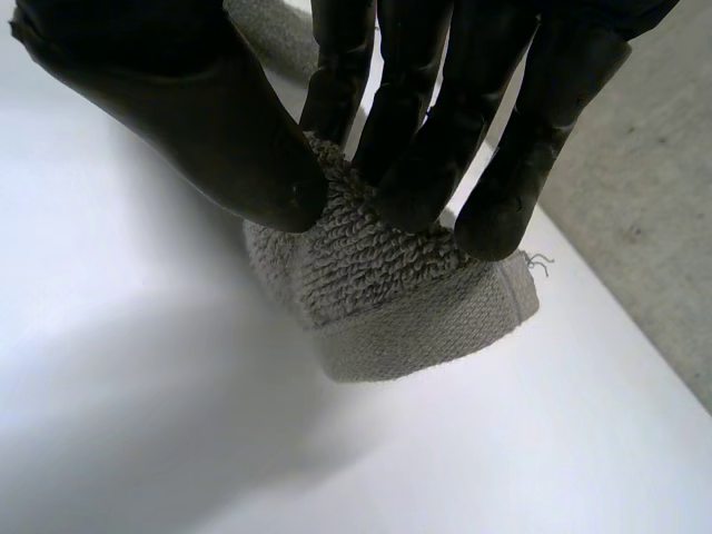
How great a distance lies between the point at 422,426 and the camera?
24.1cm

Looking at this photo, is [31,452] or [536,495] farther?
[536,495]

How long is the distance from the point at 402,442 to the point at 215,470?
99 mm

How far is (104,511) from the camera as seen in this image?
141mm

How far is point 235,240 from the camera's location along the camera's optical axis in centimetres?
23.7

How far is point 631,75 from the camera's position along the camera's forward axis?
566 millimetres

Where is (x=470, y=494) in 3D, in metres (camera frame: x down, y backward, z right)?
(0.123, -0.232, 0.063)

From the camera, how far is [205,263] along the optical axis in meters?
0.22

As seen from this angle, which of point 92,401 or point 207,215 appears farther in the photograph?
point 207,215

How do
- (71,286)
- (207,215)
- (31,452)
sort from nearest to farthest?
(31,452), (71,286), (207,215)

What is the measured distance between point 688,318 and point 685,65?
0.31m

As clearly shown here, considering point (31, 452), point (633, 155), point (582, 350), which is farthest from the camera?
point (633, 155)

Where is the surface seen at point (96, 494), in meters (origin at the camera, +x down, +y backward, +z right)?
(0.076, -0.143, -0.084)

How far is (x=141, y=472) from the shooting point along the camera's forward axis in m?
0.15

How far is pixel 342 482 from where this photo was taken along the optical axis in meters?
0.20

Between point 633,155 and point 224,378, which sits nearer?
point 224,378

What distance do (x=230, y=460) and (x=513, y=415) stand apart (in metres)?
0.20

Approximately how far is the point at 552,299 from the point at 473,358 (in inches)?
8.00

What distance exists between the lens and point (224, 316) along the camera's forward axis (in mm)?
208

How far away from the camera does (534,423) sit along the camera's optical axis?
11.90 inches

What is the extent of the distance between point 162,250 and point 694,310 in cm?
62.7

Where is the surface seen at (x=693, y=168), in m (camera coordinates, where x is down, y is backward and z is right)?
(-0.117, -0.534, 0.420)

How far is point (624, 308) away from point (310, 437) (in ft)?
1.84
